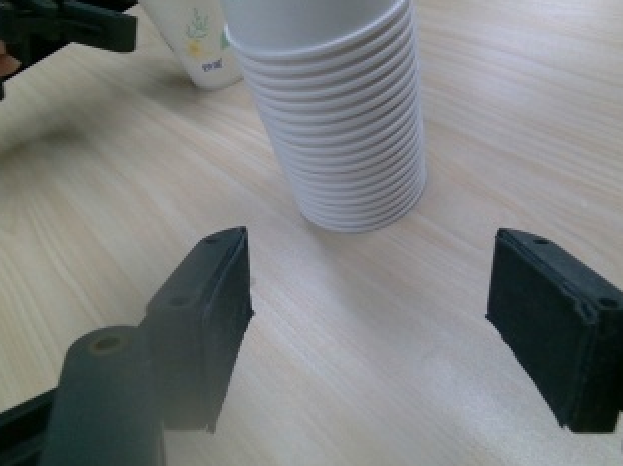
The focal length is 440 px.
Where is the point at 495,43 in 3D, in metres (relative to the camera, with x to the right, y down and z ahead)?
(0.123, -0.127, 0.283)

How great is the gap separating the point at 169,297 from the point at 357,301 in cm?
13.1

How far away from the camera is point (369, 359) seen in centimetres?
17.7

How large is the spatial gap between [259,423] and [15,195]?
0.861 feet

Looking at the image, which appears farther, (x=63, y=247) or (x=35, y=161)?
(x=35, y=161)

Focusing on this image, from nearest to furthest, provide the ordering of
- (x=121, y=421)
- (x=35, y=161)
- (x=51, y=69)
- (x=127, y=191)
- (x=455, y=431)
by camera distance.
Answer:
(x=121, y=421)
(x=455, y=431)
(x=127, y=191)
(x=35, y=161)
(x=51, y=69)

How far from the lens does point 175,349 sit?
0.070 meters

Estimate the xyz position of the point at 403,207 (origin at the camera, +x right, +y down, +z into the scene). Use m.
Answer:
(0.045, -0.013, 0.212)

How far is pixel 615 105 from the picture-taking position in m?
0.224

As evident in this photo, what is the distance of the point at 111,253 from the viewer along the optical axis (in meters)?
0.256

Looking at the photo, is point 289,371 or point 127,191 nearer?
point 289,371

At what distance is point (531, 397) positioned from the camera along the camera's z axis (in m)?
0.152

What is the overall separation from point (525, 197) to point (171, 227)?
7.54 inches

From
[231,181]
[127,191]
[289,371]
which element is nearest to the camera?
[289,371]

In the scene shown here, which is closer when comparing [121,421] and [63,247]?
[121,421]

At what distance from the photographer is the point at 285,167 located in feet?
0.678

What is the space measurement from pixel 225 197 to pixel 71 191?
12.3 cm

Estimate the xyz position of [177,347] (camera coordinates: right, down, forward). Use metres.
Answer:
(-0.021, 0.018, 0.070)

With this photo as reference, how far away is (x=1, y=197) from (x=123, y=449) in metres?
0.344

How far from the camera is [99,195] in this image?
0.294 metres

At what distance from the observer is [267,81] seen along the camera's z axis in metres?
0.159

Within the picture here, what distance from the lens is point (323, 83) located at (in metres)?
0.152
